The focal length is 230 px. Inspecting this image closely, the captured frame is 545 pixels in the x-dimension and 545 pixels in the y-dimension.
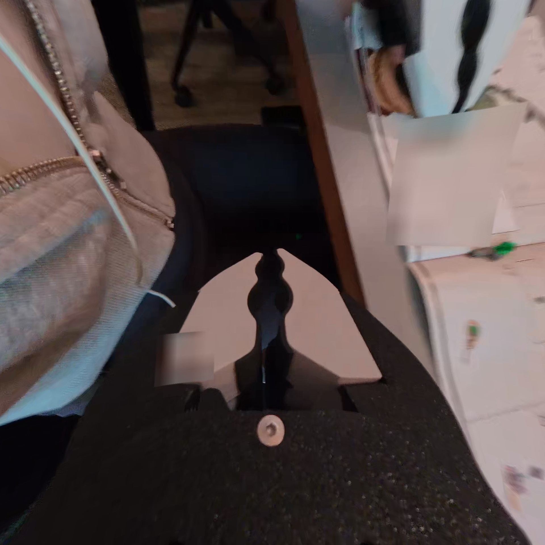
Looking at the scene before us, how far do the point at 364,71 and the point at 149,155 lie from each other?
0.603 feet

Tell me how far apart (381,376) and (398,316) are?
0.317 ft

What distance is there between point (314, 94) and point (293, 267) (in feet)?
0.48

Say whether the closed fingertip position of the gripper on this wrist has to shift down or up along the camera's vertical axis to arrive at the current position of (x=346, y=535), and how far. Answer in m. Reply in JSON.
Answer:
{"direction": "down", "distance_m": 0.053}

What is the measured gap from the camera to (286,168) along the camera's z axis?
29.7 cm

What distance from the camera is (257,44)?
2.885 feet

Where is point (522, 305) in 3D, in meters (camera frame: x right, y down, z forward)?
(0.168, 0.022, 0.154)

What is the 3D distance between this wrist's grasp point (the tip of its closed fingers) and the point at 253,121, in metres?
1.03

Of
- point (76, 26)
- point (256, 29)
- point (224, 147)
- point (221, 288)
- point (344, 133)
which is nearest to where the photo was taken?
point (221, 288)

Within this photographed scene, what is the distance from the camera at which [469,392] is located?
0.463ft

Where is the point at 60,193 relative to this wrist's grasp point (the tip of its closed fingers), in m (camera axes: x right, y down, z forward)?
(-0.095, -0.025, -0.039)

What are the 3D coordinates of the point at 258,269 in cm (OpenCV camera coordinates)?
(-0.7, -0.1, 11.0)

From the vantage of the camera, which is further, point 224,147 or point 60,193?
point 224,147

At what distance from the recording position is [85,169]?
118 millimetres

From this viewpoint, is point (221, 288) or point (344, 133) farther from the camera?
point (344, 133)

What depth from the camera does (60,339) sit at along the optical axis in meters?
0.12

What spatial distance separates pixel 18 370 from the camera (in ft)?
0.34

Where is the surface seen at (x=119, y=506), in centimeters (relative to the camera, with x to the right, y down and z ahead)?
(-2.6, 4.0, 4.0)

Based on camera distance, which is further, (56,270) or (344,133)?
(344,133)

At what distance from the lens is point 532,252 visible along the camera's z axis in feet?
0.53

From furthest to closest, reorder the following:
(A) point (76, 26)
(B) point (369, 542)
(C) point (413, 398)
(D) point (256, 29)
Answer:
(D) point (256, 29), (A) point (76, 26), (C) point (413, 398), (B) point (369, 542)

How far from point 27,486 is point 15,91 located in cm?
32.4

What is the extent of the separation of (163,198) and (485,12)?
0.23 m

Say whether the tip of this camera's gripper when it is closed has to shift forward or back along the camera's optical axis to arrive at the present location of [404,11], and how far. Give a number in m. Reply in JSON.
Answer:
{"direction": "back", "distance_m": 0.020}

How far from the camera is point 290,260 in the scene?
11.6 cm

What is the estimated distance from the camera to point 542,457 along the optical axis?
138mm

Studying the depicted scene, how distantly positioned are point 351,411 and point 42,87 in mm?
176
